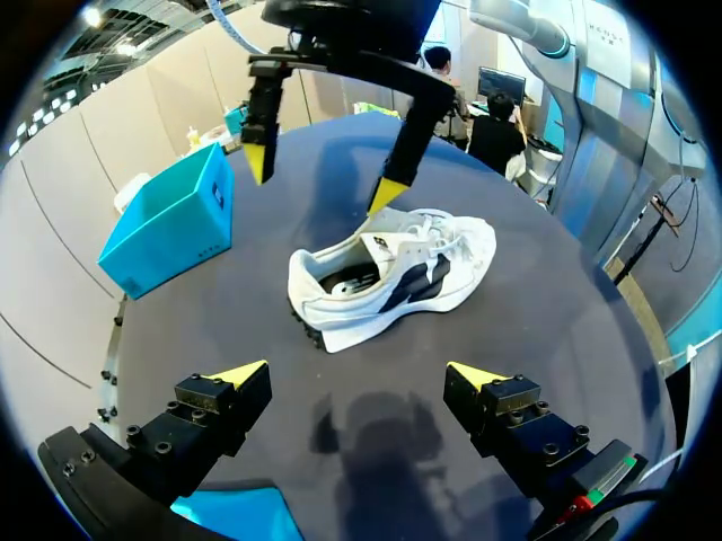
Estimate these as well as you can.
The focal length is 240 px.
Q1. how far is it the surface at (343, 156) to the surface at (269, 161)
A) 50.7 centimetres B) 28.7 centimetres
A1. A) 50.7 centimetres

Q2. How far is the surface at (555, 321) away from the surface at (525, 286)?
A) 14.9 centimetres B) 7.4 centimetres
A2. B) 7.4 centimetres

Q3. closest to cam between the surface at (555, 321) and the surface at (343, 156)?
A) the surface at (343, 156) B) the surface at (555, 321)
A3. B) the surface at (555, 321)

